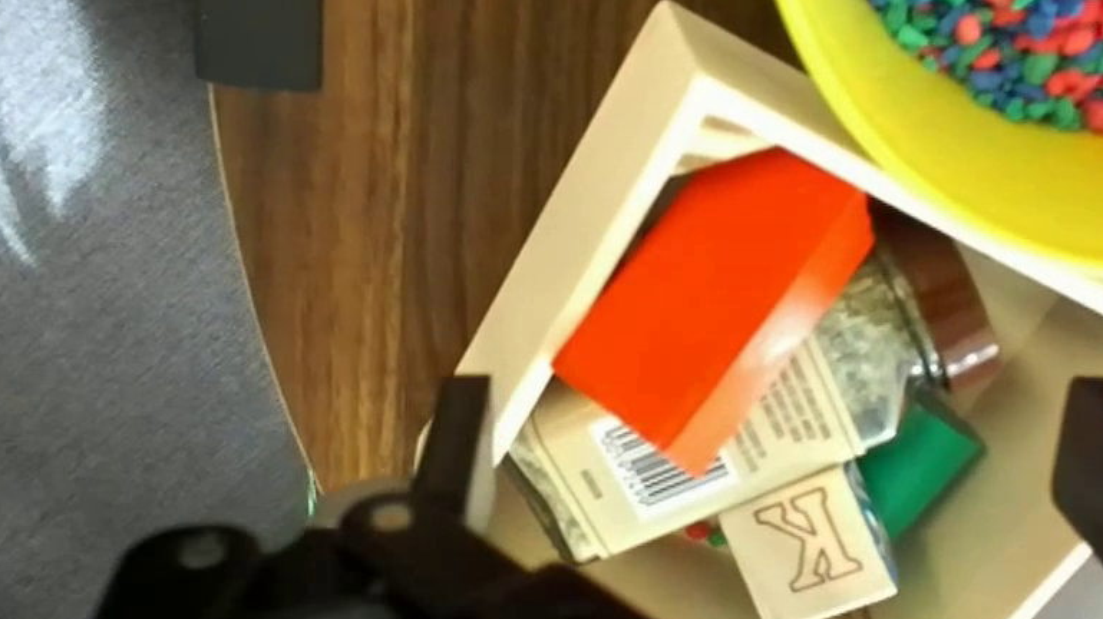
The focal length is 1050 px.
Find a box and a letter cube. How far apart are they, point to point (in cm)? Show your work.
Box: pixel (598, 188), depth ≈ 21.3 cm
Letter cube: pixel (809, 555), depth ≈ 23.0 cm
Gap in the image plane ≈ 9.1 cm
Depth gap = 23.0 - 21.3 = 1.7 cm
Distance = √(gap in the image plane² + depth gap²) = √(9.1² + 1.7²) = 9.3 cm
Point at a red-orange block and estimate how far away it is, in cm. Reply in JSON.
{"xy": [717, 297], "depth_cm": 19.1}
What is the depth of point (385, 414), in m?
0.279
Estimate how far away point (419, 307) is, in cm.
26.5
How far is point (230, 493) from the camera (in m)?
1.067
